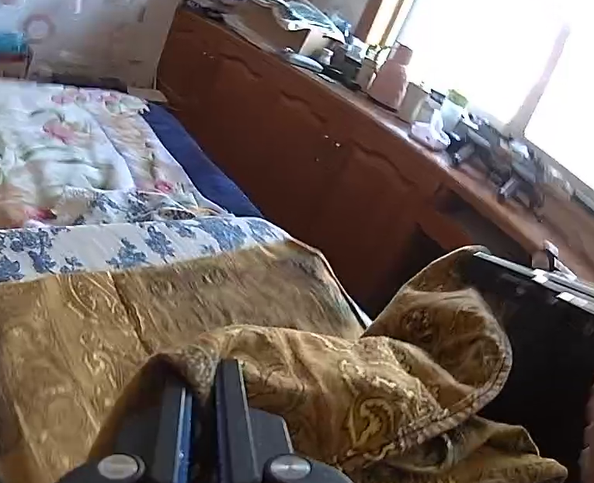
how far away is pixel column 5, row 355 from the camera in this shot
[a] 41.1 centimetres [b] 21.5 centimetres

b

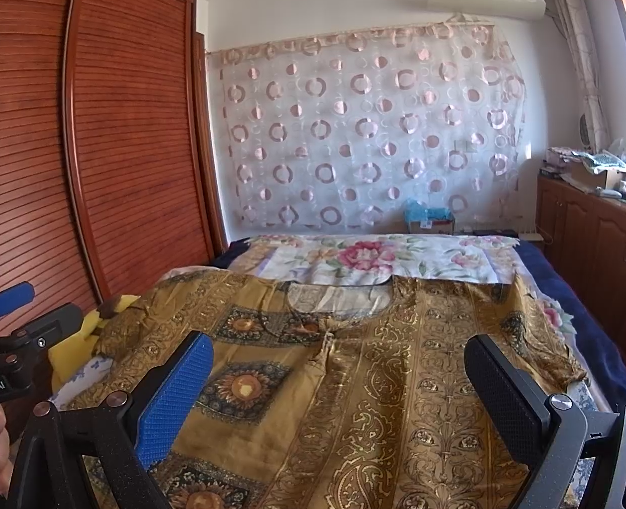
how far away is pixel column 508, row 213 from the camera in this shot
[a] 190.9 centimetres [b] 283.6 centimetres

a

